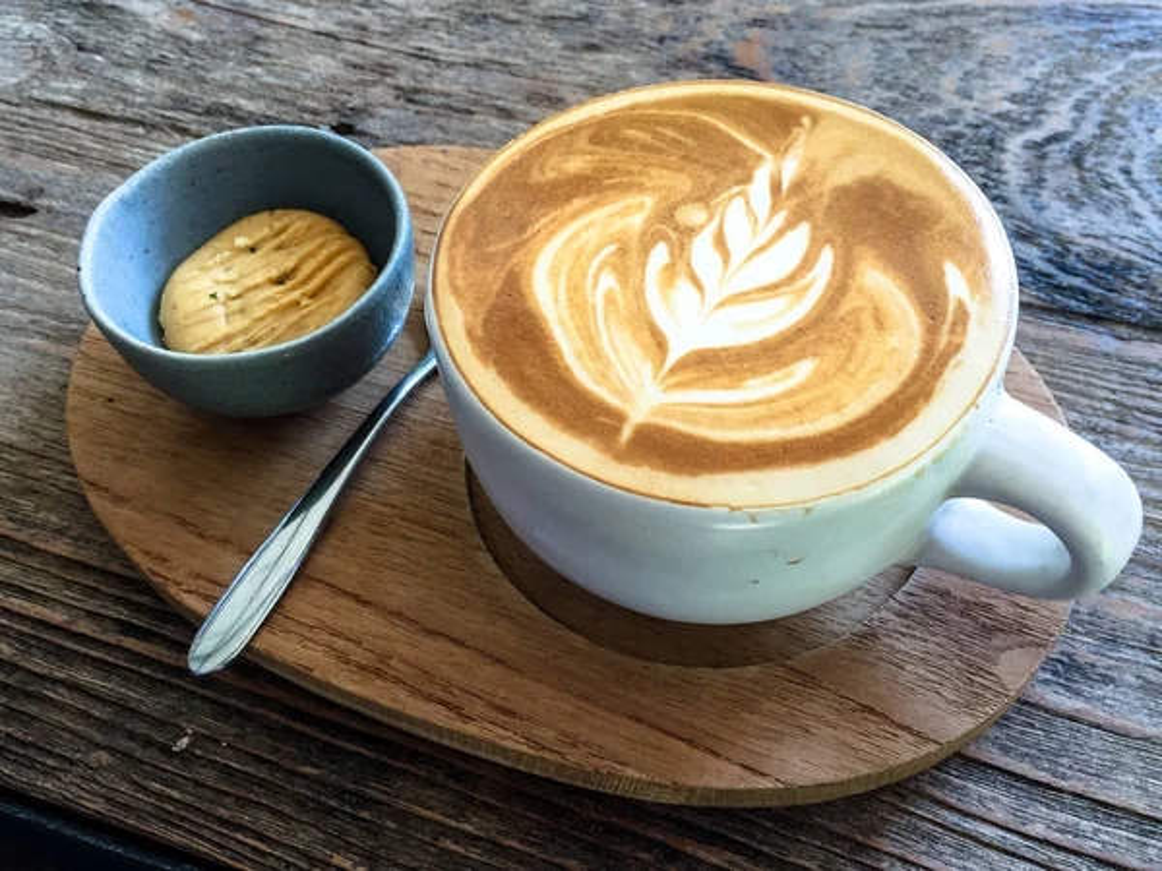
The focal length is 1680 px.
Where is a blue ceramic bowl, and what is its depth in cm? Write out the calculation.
Location: (215, 204)
Opposite edges: (80, 281), (413, 246)
Apparent span = sqrt((413 - 80)^2 + (281 - 246)^2) = 335 px
Physical span: about 7.7 cm
Distance = focal length * physical span / apparent span = 1680 * 7.7 / 335 = 38.6 cm
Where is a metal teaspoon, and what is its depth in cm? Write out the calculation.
Location: (289, 540)
Opposite edges: (196, 672), (428, 351)
Apparent span = sqrt((428 - 196)^2 + (672 - 351)^2) = 396 px
Physical span: about 8.2 cm
Distance = focal length * physical span / apparent span = 1680 * 8.2 / 396 = 34.8 cm
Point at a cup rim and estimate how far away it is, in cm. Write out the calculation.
Location: (796, 504)
Opposite edges: (425, 289), (1017, 318)
Apparent span = sqrt((1017 - 425)^2 + (318 - 289)^2) = 593 px
Physical span: about 10.9 cm
Distance = focal length * physical span / apparent span = 1680 * 10.9 / 593 = 30.9 cm
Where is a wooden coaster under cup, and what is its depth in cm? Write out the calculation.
Location: (525, 620)
Opposite edges: (68, 434), (982, 728)
Apparent span = sqrt((982 - 68)^2 + (728 - 434)^2) = 960 px
Physical span: about 19.6 cm
Distance = focal length * physical span / apparent span = 1680 * 19.6 / 960 = 34.3 cm
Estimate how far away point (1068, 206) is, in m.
0.446
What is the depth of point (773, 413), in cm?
30.7
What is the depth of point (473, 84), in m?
0.496
